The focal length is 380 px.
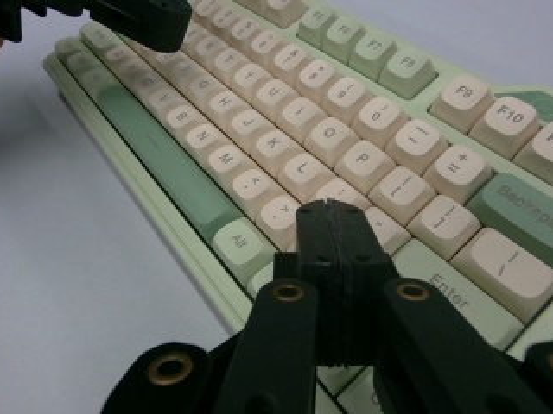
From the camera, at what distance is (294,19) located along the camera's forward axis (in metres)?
0.203

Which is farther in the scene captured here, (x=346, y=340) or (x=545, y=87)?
(x=545, y=87)

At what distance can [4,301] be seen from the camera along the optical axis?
7.09 inches

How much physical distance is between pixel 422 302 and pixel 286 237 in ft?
0.239

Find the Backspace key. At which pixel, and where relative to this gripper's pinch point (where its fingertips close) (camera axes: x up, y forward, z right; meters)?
(538, 214), offset (0.004, 0.001, 0.068)

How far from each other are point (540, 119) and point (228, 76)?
0.137 meters

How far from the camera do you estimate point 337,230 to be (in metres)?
0.091

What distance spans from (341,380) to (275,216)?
0.064 metres

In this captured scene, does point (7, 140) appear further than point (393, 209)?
Yes

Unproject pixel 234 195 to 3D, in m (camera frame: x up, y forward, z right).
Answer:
(0.004, 0.150, -0.017)

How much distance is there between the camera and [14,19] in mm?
168

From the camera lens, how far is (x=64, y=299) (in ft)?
0.569

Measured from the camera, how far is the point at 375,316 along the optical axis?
75 millimetres

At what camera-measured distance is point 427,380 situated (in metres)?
0.051

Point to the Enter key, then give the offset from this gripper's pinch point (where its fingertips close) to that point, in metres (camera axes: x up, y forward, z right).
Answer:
[453, 287], offset (-0.018, 0.000, 0.040)

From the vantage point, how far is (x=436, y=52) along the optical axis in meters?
0.209

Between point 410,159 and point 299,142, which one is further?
point 299,142

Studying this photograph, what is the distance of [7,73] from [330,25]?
253 mm

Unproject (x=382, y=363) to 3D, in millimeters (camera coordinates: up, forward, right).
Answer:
(-29, 69, 20)
